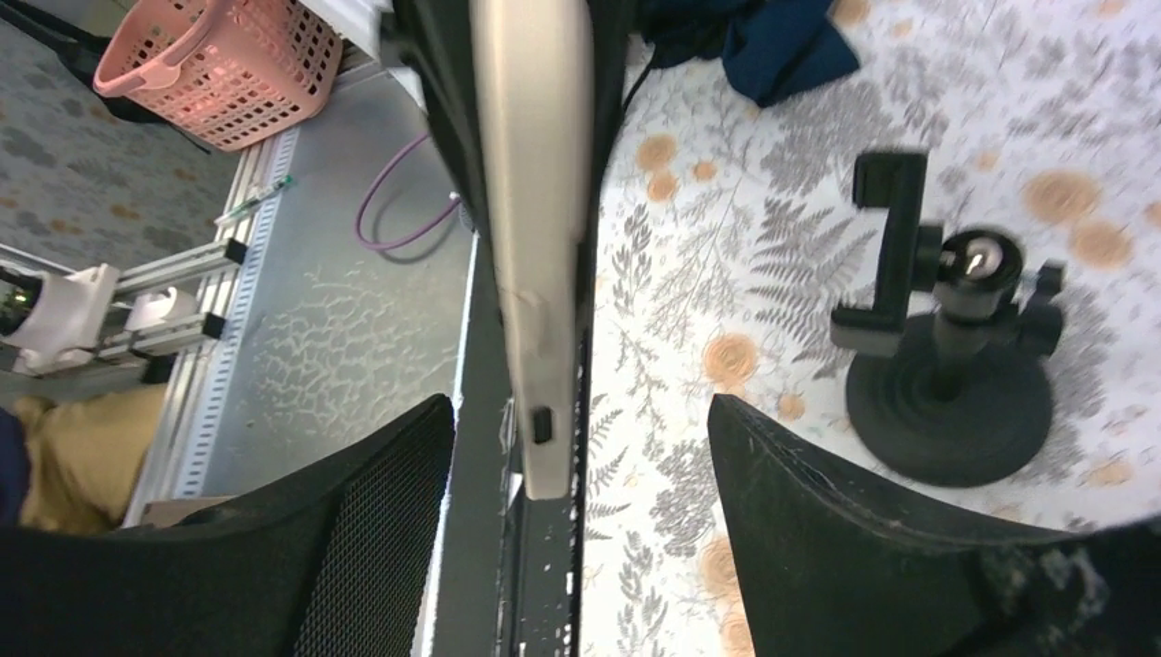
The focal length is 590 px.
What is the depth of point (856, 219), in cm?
44.0
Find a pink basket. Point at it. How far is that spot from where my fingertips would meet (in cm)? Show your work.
Where the fingertips would meet: pixel (582, 408), depth ≈ 14.9 cm
Pink basket: pixel (223, 62), depth ≈ 72.8 cm
Ahead = object depth − fingertip depth = 72.8 − 14.9 = 57.9 cm
Right of the fingertips ≈ -45.0 cm
Down from the fingertips ≈ -35.8 cm
Total distance = √(ahead² + right² + down²) = √(57.9² + (-45.0)² + (-35.8)²) = 81.6 cm
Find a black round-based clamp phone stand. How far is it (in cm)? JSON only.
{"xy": [949, 390], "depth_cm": 34.8}
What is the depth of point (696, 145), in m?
0.53
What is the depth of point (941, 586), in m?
0.05
